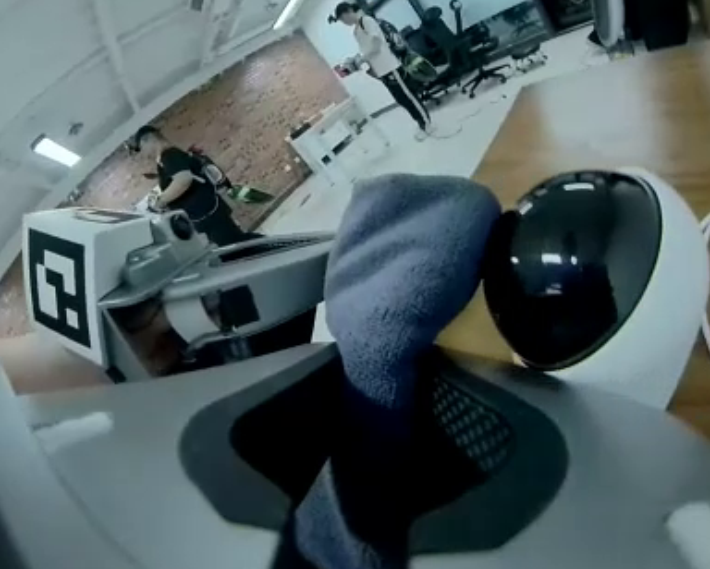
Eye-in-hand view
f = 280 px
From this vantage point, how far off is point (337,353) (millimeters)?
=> Roughly 94 millimeters.
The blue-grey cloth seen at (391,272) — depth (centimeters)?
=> Roughly 8.9 centimeters.
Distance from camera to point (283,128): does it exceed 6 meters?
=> No.
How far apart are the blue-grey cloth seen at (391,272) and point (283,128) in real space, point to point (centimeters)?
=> Roughly 517.3 centimeters.
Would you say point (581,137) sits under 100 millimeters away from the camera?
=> No.
